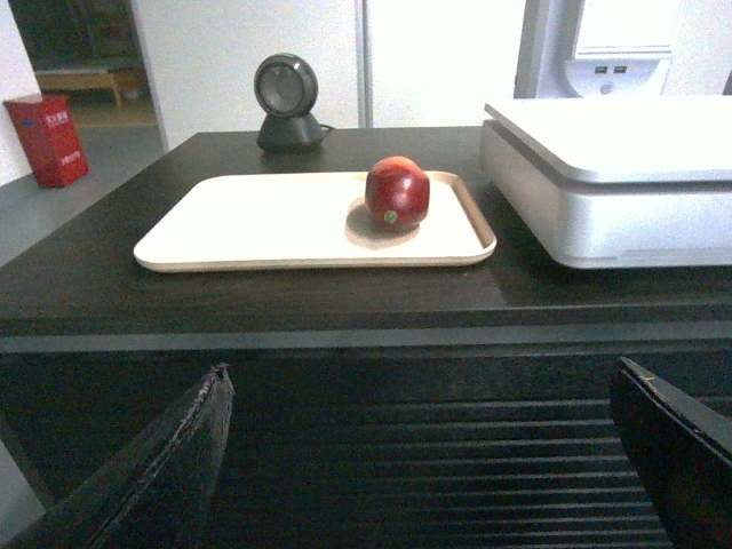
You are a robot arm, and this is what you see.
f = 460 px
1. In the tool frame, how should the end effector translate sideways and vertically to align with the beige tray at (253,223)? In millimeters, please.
129 millimeters left, 111 millimeters down.
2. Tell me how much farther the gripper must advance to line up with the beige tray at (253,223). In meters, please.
0.350 meters.
